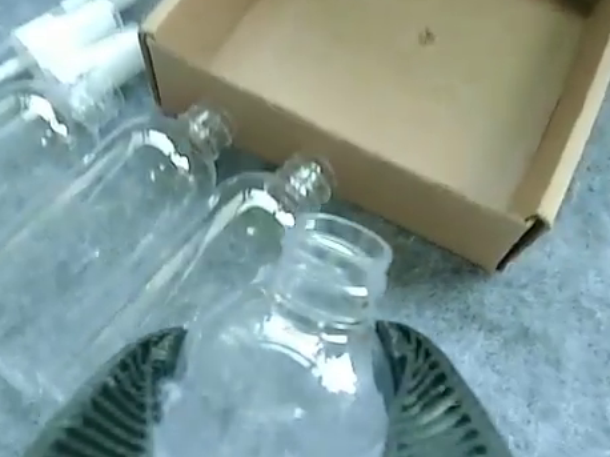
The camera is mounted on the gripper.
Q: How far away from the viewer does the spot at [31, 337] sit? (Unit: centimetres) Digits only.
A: 20.0
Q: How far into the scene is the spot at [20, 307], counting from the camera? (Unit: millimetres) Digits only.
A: 205
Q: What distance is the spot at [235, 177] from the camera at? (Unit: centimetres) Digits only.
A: 23.1
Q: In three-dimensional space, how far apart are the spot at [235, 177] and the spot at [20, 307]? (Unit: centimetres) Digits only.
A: 8.8
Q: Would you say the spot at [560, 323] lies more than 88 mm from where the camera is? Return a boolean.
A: true
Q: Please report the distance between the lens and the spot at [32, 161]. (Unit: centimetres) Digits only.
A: 23.1
